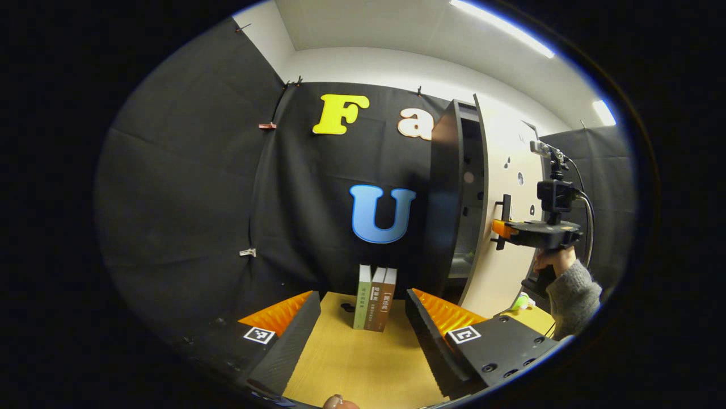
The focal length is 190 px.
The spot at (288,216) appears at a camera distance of 0.83m.
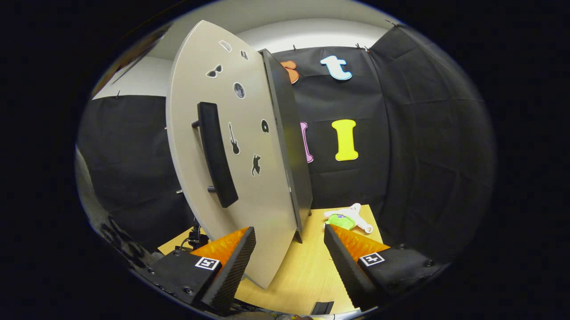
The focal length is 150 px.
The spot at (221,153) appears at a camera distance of 0.16m.
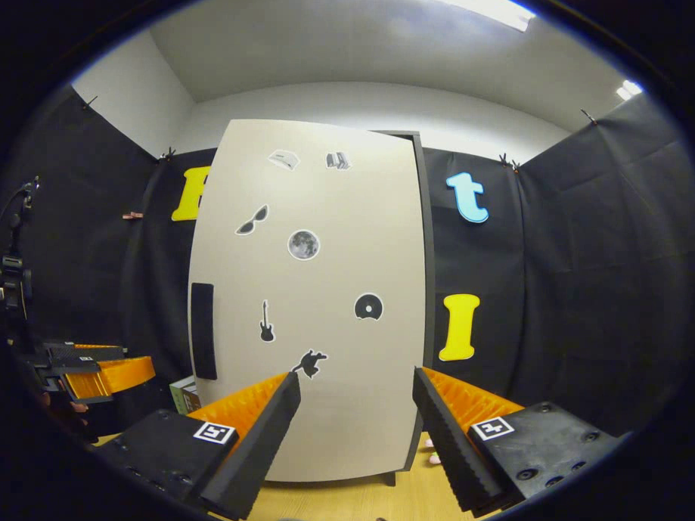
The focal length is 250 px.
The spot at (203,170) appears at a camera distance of 0.94m.
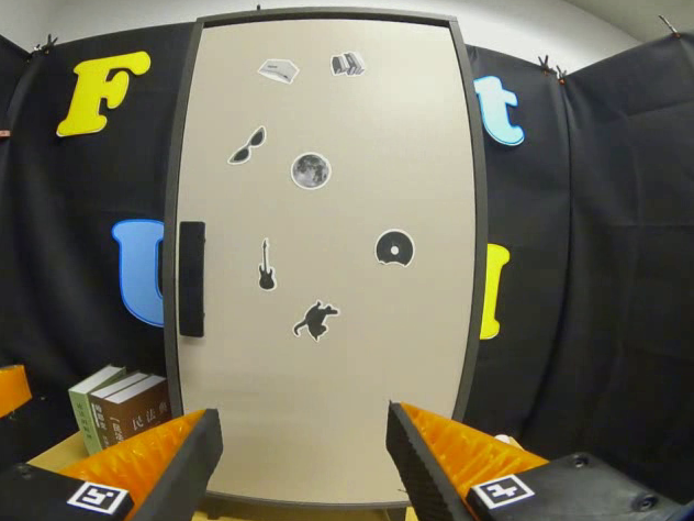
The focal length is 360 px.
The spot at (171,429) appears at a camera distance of 0.11m.
